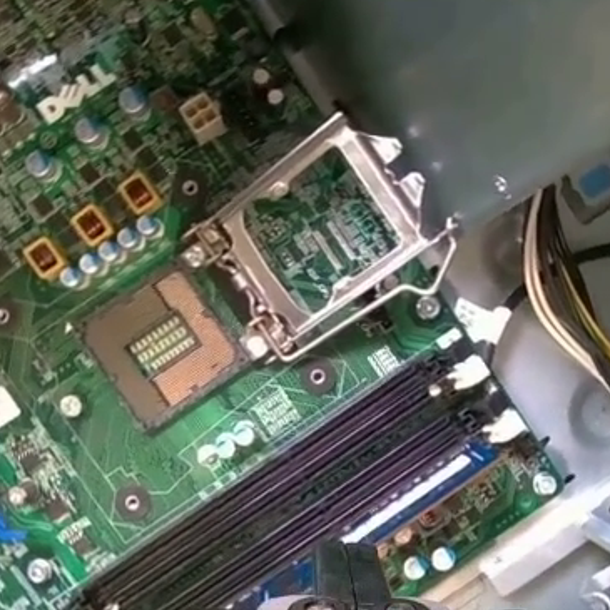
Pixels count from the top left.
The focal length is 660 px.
Determine the distance from the open CPU socket near column 166, row 335 to the ram near column 425, row 492. Measure in meters. 0.097
the depth at the open CPU socket (meters)? 0.218
Tell me if the open CPU socket would slide into a 0.023 m opening without touching the sides. Reply YES or NO. NO
